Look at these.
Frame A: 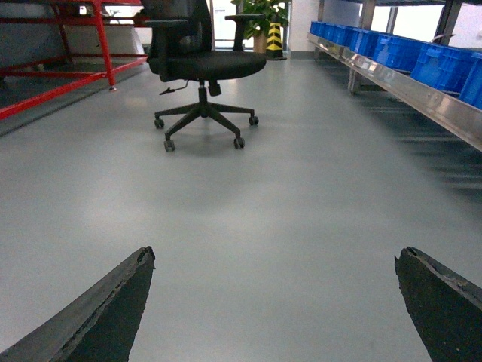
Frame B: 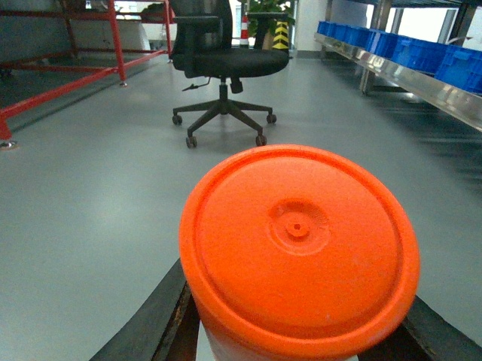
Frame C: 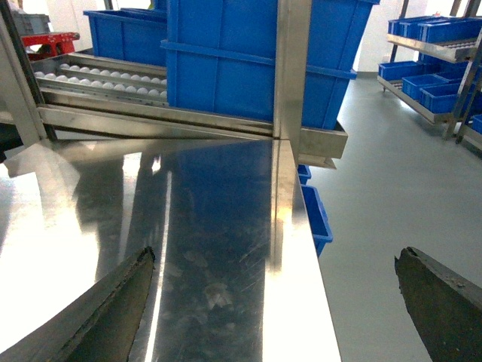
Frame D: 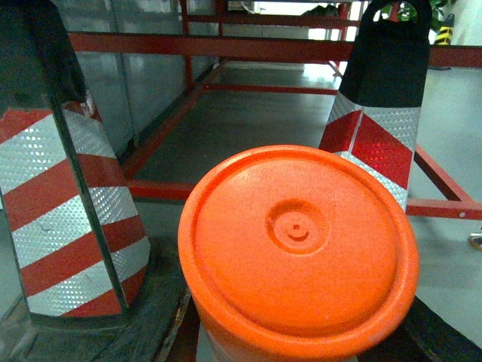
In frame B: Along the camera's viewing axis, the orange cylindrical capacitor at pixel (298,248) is 6cm out.
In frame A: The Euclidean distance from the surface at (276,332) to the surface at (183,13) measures 160cm.
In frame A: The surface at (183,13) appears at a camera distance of 159cm.
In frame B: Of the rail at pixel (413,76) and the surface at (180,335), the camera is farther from the rail at pixel (413,76).
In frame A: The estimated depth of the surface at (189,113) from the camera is 169cm.
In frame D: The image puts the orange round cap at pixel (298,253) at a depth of 6cm.
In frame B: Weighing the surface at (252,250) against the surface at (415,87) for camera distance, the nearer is the surface at (252,250).
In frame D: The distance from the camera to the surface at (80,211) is 49cm.
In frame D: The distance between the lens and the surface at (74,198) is 48cm.
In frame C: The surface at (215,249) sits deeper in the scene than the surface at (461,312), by 33cm.
